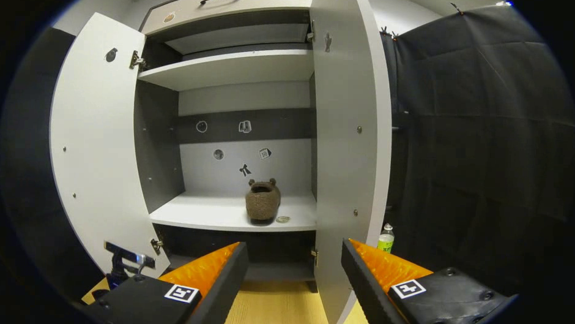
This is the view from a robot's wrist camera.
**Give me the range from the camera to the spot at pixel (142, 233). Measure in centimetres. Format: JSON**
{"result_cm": 37.6}

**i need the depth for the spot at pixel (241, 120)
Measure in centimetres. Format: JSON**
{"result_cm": 67.4}

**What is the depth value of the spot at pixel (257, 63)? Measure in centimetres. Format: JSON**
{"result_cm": 43.0}

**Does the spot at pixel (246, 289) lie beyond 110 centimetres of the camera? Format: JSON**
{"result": false}

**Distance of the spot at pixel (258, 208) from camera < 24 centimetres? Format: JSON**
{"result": false}

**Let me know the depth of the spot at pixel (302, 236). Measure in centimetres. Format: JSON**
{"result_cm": 68.5}

